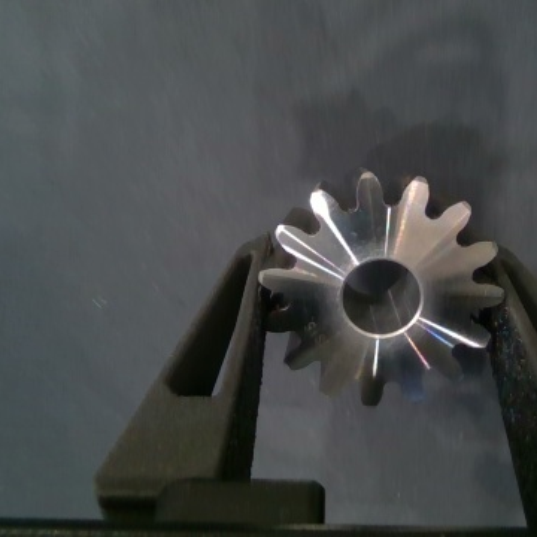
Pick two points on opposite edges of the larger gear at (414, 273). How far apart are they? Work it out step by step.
True size ≈ 5.0 cm
Endpoints: (293, 314), (495, 246)
Apparent size = √((495 − 293)² + (314 − 246)²) = 213 px
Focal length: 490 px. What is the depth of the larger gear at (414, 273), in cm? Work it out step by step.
Distance = focal length × true size ÷ apparent size = 490 × 5.0 ÷ 213 = 11.5 cm
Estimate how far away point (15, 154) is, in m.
0.157
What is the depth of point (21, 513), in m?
0.202
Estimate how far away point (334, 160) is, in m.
0.148
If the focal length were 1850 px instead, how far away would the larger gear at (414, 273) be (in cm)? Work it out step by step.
Distance = focal length × true size ÷ apparent size = 1850 × 5.0 ÷ 213 = 43.4 cm
